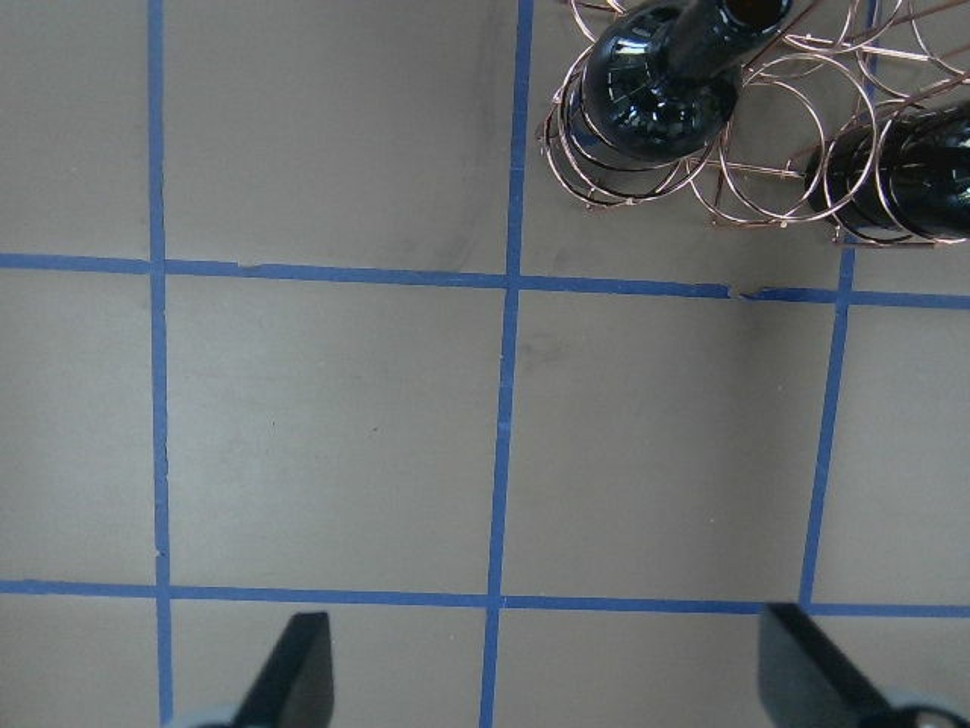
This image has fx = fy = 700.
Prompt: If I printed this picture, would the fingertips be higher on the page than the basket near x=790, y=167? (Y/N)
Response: N.

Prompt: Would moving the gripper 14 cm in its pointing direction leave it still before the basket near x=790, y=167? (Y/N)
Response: Y.

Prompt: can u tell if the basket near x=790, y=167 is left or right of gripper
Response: right

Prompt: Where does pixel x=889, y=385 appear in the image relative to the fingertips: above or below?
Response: Above.

